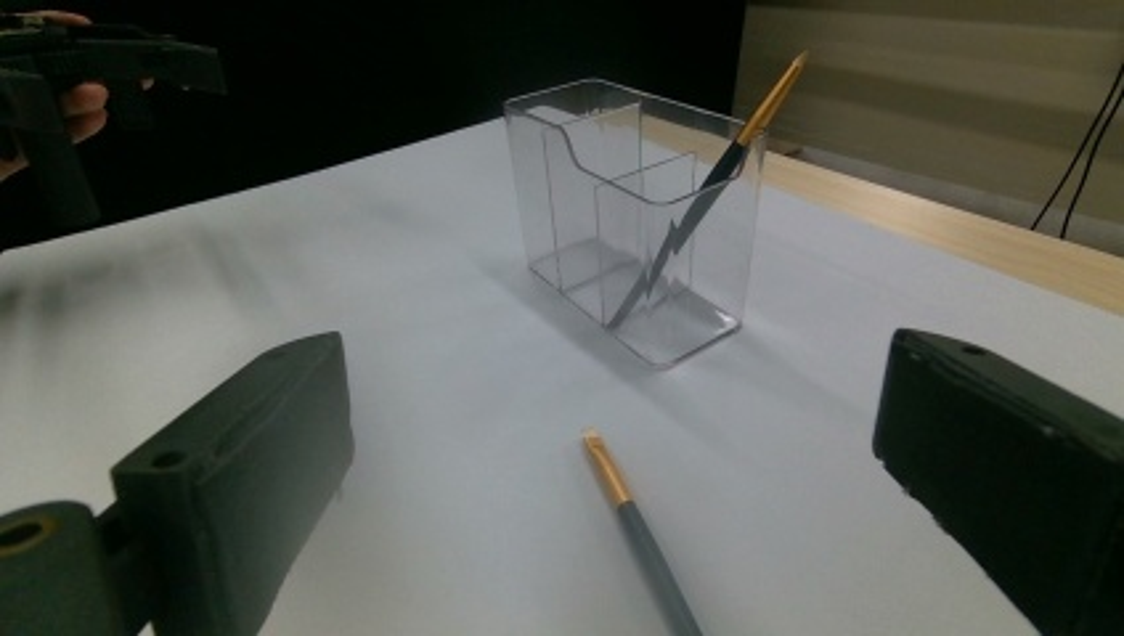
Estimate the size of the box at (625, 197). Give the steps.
Physical span ≈ 12.1 cm
Edges: (610, 331), (638, 92)
Apparent span = √((638 − 610)² + (331 − 92)²) = 241 px
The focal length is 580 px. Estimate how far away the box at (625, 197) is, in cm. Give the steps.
Depth = focal length × physical span / apparent span = 580 × 12.1 / 241 = 29.1 cm
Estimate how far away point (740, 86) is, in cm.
160.2
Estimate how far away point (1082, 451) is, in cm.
5.9
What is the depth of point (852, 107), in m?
1.38
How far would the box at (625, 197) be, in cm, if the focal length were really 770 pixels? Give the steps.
Depth = focal length × physical span / apparent span = 770 × 12.1 / 241 = 38.7 cm
